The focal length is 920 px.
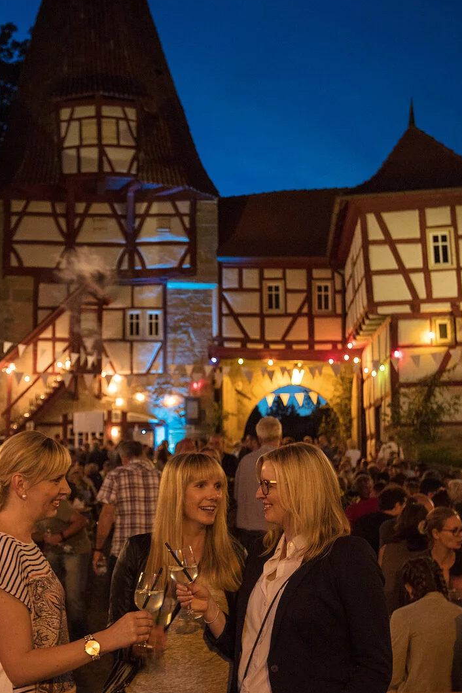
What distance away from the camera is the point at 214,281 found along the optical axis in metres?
29.7

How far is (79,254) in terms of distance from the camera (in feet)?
95.4

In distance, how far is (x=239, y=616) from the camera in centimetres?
293

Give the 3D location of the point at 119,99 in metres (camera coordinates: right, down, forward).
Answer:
(-3.59, -7.92, 29.66)

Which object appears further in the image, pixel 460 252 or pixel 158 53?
pixel 158 53

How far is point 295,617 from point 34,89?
32790mm

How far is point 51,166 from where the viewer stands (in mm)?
29218

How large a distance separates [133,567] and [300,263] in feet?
93.4

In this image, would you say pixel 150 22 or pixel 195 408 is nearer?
pixel 195 408

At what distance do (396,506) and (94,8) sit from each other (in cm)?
2961

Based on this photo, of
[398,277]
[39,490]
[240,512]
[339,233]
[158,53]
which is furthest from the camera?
[158,53]

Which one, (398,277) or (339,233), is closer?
(398,277)

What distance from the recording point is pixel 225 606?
10.2 ft

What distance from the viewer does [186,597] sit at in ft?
9.03

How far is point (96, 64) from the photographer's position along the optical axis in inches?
1237

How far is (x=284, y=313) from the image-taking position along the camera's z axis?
102ft

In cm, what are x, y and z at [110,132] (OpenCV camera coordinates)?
(-385, -680, 2937)

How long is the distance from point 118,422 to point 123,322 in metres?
3.35

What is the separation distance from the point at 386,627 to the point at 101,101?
28.4 m

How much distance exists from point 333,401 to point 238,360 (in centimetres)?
347

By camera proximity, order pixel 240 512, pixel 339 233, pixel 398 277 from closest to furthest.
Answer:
pixel 240 512, pixel 398 277, pixel 339 233

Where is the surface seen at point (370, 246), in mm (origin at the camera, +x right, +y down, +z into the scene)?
(3596, -2590, 24320)

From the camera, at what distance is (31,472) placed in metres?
2.74
